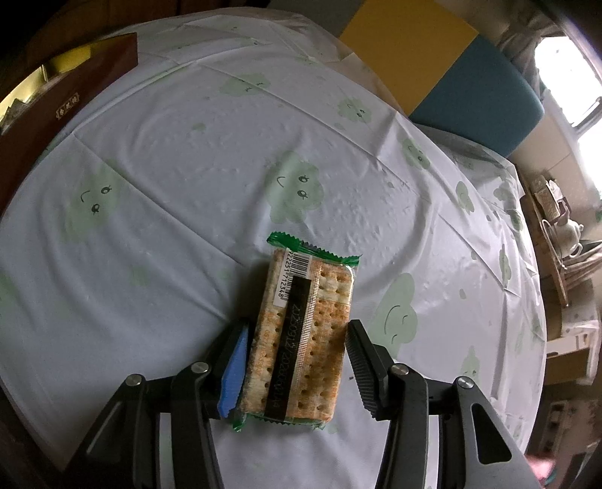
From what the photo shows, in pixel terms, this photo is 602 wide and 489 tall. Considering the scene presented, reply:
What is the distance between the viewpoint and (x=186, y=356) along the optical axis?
103mm

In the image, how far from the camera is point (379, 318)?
0.490ft

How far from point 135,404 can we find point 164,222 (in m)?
0.10

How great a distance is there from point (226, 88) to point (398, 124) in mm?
228

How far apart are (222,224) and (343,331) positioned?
0.09 metres

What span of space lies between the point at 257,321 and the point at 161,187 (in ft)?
0.35

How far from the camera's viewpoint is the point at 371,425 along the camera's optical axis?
0.12m

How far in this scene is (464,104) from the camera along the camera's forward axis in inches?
19.23

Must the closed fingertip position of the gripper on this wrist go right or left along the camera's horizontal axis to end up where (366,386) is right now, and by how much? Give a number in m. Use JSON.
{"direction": "right", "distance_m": 0.026}

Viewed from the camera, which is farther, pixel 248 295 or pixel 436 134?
pixel 436 134

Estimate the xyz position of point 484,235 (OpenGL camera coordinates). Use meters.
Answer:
(0.261, 0.039, -0.247)

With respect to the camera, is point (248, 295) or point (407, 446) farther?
point (248, 295)

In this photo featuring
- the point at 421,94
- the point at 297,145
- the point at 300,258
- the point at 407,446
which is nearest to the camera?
the point at 407,446

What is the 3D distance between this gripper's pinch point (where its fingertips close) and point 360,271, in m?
0.06

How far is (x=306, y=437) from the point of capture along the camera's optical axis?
0.11m

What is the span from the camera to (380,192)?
0.634 ft

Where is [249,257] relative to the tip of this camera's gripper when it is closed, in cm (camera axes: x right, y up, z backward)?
(-3.0, 3.9, -0.4)

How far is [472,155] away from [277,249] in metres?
0.82

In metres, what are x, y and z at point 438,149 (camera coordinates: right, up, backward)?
(0.220, 0.178, -0.283)

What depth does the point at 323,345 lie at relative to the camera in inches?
4.10

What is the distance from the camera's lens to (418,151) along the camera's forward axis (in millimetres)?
250

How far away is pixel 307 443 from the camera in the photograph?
10.5cm

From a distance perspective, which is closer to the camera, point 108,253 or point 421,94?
point 108,253

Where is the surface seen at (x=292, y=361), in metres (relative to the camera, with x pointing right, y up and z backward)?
(-0.003, -0.045, -0.099)

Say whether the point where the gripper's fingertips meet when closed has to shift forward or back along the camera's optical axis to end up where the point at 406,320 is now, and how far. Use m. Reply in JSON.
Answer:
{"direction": "forward", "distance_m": 0.027}

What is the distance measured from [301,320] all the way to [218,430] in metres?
0.08

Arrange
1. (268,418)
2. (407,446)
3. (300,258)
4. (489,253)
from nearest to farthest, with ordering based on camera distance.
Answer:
1. (407,446)
2. (268,418)
3. (300,258)
4. (489,253)
